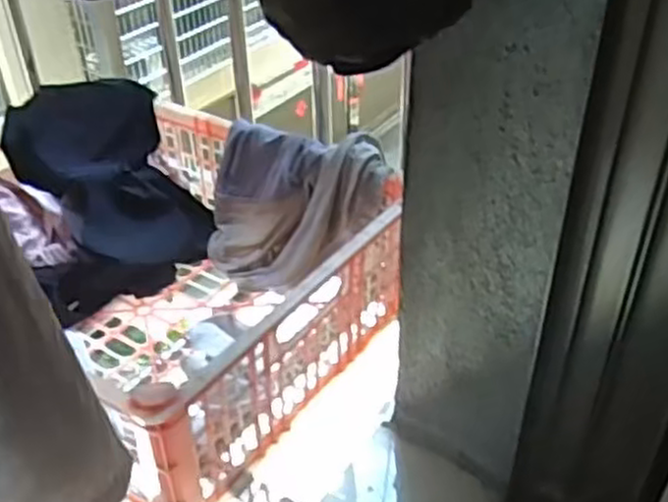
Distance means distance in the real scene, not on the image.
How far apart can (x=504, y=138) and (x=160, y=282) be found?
0.48 meters

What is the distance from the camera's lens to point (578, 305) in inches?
16.83

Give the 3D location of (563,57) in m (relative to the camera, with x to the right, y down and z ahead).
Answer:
(0.116, -0.098, 0.375)

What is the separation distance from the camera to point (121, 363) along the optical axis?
0.71 m

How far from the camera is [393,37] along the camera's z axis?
34.4 cm

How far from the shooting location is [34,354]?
0.898ft

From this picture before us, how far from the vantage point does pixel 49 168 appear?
81.8 cm

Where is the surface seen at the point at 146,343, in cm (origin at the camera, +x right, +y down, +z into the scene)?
(-18.3, 9.0, 73.2)

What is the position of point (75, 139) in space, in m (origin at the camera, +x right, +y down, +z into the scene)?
(-0.288, -0.125, 0.834)

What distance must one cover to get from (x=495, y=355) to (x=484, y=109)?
0.575ft

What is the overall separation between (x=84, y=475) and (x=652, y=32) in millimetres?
316

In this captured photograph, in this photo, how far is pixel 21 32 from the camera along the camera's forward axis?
2.787 feet

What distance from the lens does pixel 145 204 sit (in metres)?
0.82

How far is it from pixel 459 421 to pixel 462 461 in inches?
1.32

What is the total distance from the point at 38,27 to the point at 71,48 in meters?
0.07

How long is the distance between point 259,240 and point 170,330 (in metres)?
0.14

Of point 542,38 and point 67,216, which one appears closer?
point 542,38

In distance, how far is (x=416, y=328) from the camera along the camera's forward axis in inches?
21.51

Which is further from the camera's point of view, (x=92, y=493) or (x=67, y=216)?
(x=67, y=216)

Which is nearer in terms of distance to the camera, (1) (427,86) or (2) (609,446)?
(1) (427,86)

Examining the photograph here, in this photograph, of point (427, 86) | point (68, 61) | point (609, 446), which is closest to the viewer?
point (427, 86)

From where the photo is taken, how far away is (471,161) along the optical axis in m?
0.44

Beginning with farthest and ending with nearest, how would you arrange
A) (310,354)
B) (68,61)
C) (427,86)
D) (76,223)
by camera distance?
(68,61) > (76,223) > (310,354) > (427,86)
